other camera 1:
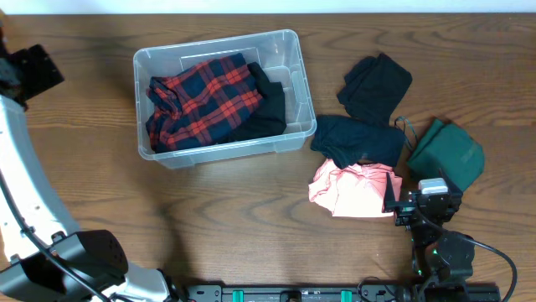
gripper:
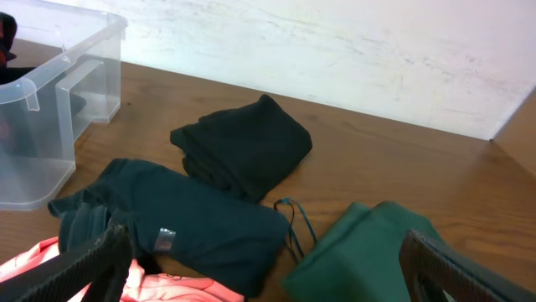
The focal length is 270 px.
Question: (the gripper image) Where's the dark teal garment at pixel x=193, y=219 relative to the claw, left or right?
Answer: left

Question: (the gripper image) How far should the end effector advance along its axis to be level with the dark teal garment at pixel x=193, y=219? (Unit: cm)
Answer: 12.2

